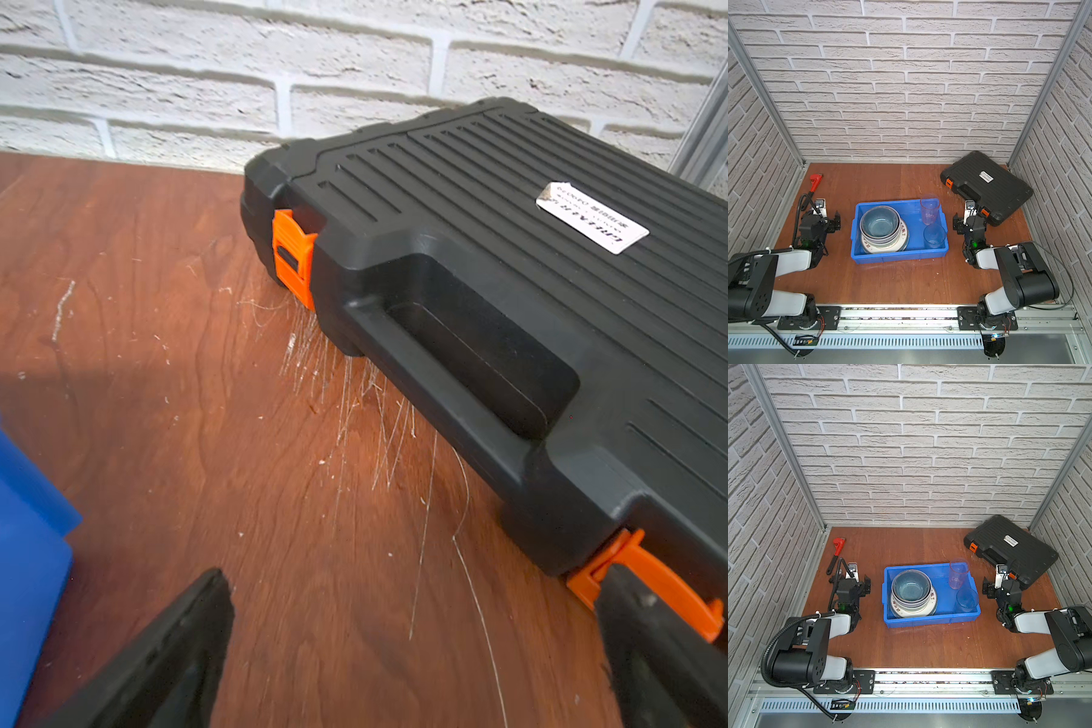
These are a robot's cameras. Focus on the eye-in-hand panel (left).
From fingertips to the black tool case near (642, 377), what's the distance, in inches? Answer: 5.1 inches.
